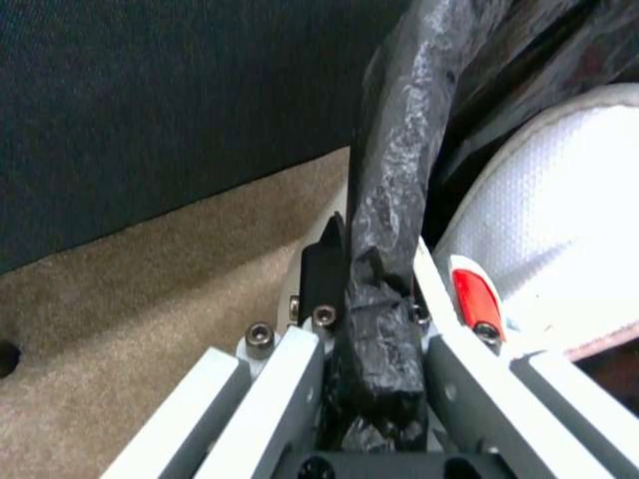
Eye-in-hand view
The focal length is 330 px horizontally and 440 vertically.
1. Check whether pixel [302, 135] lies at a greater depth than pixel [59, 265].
No
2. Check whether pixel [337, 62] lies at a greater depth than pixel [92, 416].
No
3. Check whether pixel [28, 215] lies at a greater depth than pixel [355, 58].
No
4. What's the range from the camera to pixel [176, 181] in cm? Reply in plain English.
Close to 22 centimeters.
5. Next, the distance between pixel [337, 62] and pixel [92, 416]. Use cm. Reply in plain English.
Estimated: 36 centimeters.
